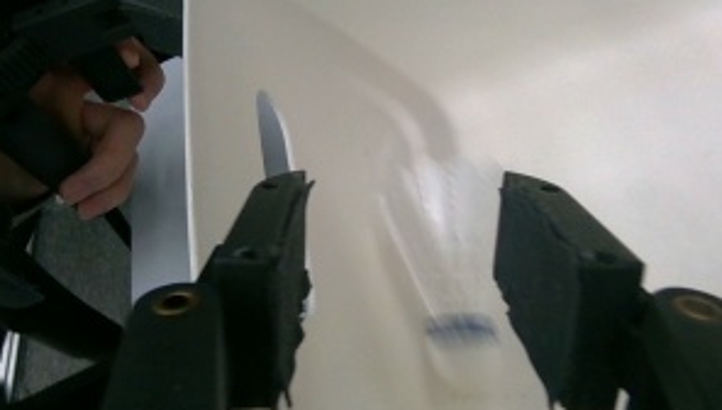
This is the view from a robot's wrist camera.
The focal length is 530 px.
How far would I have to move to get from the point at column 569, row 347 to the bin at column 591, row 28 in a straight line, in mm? 225 mm
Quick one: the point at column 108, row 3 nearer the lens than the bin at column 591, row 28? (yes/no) Yes
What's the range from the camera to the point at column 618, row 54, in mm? 260 mm
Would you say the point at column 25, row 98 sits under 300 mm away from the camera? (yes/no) Yes
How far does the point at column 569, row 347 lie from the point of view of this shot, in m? 0.076 m
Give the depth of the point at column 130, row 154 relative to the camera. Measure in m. 0.249 m
